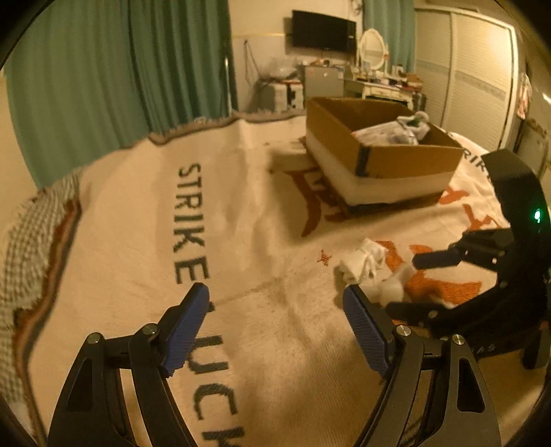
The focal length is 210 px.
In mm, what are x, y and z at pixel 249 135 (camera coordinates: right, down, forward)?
(-49, -196, 403)

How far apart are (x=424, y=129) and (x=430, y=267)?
9.78 inches

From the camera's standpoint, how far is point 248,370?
0.160 metres

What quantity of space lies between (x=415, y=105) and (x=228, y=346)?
9.009ft

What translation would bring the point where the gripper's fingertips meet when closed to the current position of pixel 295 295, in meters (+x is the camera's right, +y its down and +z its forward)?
(0.022, 0.029, 0.073)

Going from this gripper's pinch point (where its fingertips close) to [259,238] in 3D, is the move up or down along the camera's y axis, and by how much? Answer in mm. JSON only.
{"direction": "up", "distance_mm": 26}

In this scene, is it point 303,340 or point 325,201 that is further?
point 325,201

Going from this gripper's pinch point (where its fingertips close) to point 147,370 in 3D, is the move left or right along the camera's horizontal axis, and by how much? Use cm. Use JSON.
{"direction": "left", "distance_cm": 4.2}

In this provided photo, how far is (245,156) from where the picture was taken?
1.134 feet

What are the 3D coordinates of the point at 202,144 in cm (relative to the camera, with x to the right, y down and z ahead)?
(-14.7, -18.2, 40.0)

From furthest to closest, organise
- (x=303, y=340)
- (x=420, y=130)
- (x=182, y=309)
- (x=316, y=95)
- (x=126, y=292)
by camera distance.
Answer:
(x=316, y=95), (x=420, y=130), (x=126, y=292), (x=303, y=340), (x=182, y=309)

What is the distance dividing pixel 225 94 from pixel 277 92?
1.970 ft

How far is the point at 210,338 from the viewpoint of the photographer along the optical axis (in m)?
0.183

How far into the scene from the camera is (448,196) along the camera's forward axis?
0.988 feet

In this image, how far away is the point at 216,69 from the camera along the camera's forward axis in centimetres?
152.6

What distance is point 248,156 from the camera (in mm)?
345

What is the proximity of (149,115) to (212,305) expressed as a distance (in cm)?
207.5

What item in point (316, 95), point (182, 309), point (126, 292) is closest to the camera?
point (182, 309)

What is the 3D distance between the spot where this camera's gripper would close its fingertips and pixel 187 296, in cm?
5.5

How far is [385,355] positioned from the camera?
6.2cm

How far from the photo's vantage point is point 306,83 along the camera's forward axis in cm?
144.8

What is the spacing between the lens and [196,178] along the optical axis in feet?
1.091

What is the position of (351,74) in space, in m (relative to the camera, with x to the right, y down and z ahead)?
(0.788, -1.594, 1.617)

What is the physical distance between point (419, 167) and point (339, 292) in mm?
187

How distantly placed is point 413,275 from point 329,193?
0.546 feet

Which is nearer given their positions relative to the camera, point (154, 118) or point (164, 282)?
point (164, 282)
